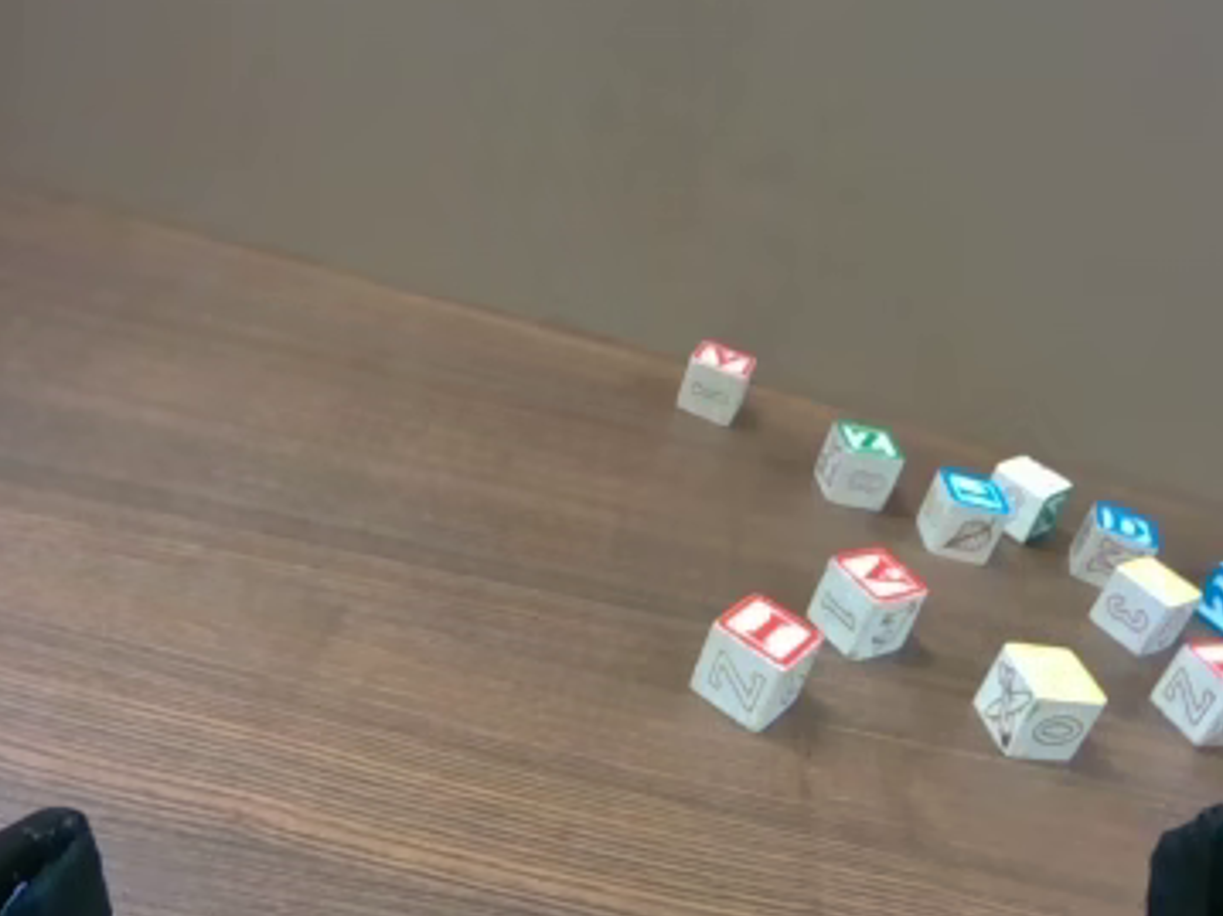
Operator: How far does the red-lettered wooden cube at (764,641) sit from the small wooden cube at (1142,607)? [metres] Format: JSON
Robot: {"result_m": 0.209}
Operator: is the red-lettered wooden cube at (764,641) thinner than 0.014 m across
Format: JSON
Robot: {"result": false}
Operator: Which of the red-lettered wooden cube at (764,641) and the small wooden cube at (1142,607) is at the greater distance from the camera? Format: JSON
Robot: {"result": "small wooden cube"}
